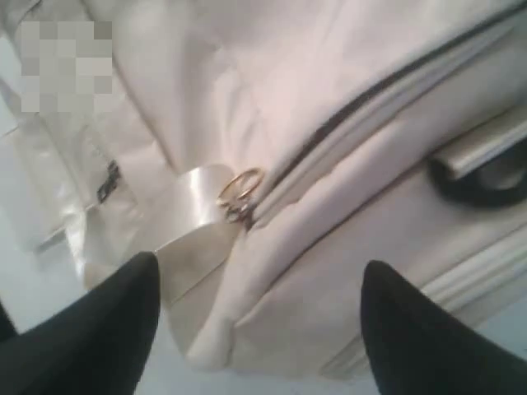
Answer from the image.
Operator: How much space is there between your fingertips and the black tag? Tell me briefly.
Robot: The black tag sits 22.5 cm from the gripper's fingertips.
